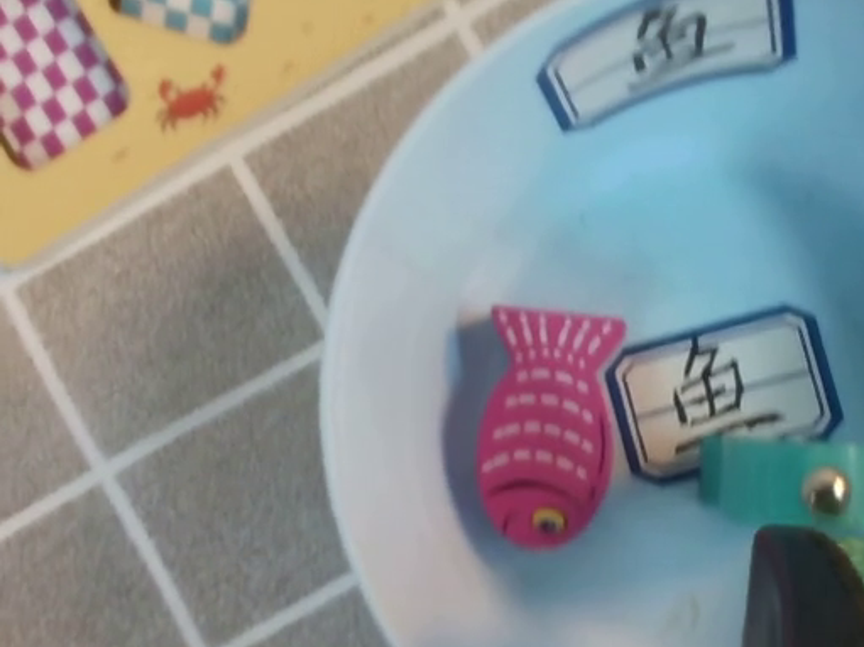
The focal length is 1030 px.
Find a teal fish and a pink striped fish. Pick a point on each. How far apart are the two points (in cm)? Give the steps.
Teal fish: pixel (793, 480), depth ≈ 15.8 cm
Pink striped fish: pixel (545, 429), depth ≈ 16.8 cm
Offset across the image ≈ 3.9 cm
Depth offset = 16.8 − 15.8 = 1.0 cm
Straight-line distance = √(offset across the image² + depth offset²) = √(3.9² + 1.0²) = 4.0 cm
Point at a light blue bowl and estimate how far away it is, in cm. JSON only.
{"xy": [391, 536], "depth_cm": 14.6}
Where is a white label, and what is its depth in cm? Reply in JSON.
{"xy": [726, 394], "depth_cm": 17.9}
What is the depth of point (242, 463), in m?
0.18
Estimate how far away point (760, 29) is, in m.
0.15
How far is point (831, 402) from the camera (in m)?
0.18
